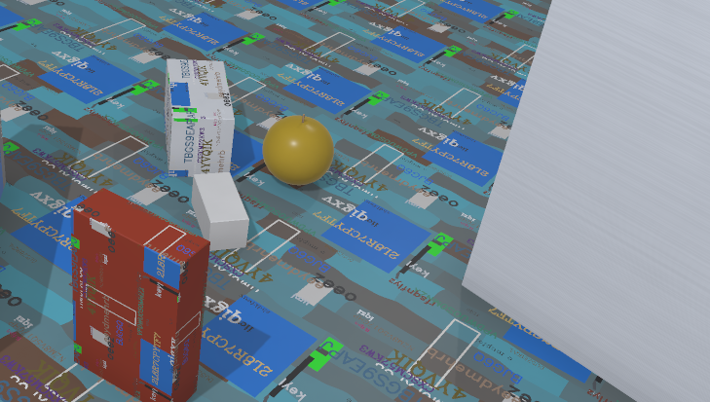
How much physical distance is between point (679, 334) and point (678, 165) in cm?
15.4

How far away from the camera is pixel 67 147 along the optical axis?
0.972m

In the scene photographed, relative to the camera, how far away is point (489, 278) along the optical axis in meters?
0.868

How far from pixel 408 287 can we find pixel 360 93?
1.262 ft

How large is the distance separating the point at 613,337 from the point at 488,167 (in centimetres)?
34.0

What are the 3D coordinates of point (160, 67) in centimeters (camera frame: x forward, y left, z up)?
(114.9, 25.6, 17.5)

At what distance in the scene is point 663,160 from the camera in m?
0.701

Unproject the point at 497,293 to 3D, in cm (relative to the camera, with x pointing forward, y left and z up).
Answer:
(86.8, -14.1, -9.2)

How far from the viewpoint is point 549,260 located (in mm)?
811

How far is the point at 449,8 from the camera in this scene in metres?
1.472

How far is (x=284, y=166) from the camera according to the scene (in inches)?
37.26

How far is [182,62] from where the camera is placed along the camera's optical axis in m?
1.011

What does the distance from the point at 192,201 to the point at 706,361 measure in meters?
0.520

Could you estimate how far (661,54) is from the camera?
2.198 ft

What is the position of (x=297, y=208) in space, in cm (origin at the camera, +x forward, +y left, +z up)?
(95.3, 6.2, -0.8)

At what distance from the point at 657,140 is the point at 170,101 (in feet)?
1.656

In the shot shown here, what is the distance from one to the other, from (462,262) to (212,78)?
0.349 m

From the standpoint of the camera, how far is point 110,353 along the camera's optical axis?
69.9cm
